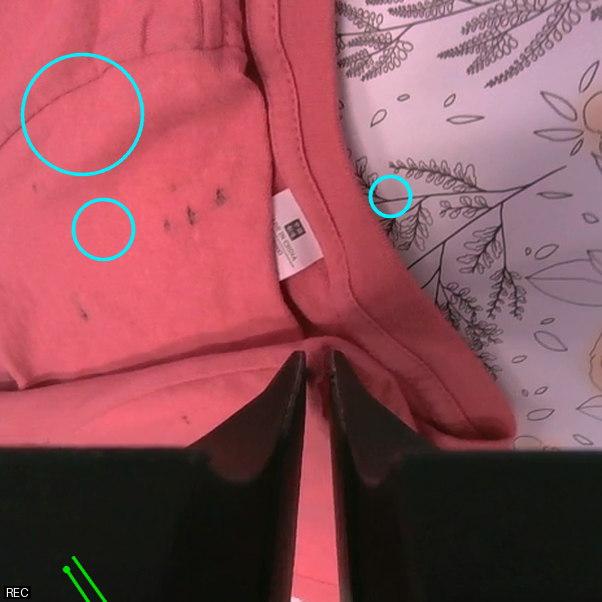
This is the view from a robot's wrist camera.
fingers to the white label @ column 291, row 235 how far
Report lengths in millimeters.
42
